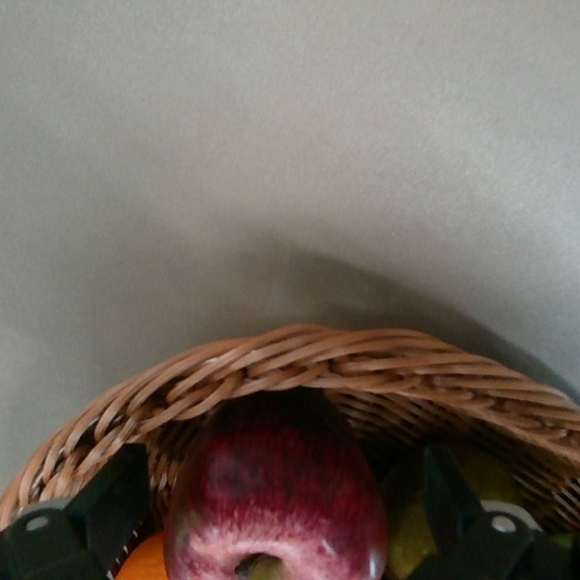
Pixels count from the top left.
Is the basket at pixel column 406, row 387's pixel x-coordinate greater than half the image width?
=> yes
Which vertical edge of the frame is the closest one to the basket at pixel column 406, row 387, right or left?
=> right
